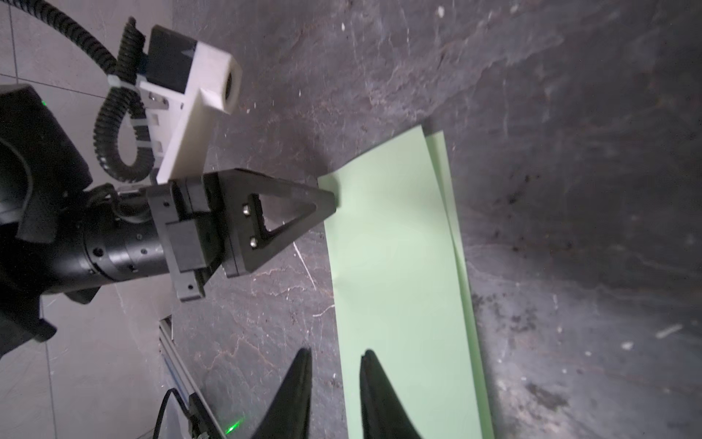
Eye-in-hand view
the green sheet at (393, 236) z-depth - 16.3 cm
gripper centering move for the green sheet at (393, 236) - 3.9 cm to the right, then 0.5 cm up
